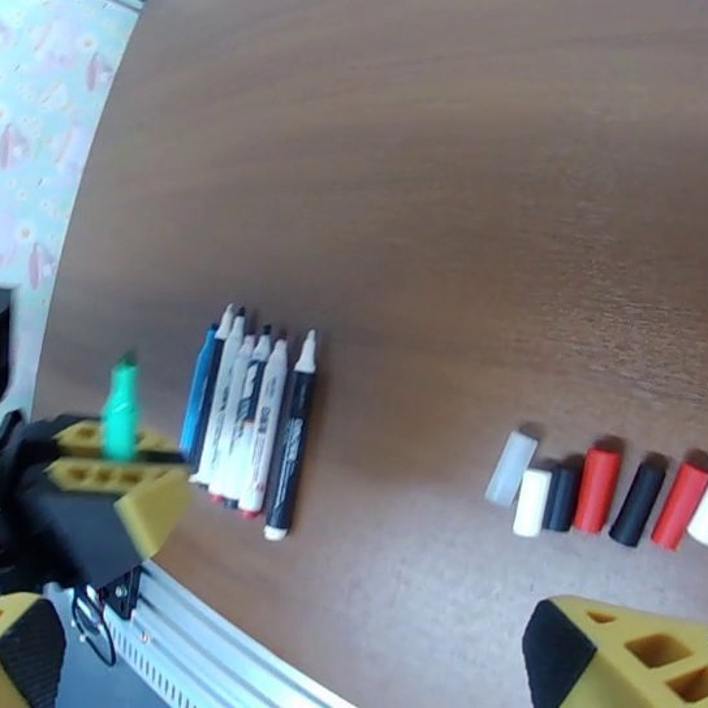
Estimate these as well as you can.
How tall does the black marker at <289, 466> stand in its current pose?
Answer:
The black marker at <289, 466> rises 0.6 inches from the tabletop.
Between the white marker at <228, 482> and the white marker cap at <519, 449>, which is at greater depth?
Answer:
Of the two, the white marker at <228, 482> and the white marker cap at <519, 449>, the farther is the white marker.
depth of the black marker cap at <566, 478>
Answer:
The black marker cap at <566, 478> sits 9.3 inches from the camera.
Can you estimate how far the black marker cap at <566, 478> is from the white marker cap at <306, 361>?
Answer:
The straight-line distance between the white marker cap at <306, 361> and the black marker cap at <566, 478> is 7.2 inches.
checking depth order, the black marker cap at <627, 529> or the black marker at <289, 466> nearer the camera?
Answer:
Measured from the camera, the closer of the black marker cap at <627, 529> and the black marker at <289, 466> is the black marker cap.
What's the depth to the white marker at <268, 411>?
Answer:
The distance from the camera to the white marker at <268, 411> is 14.5 inches.
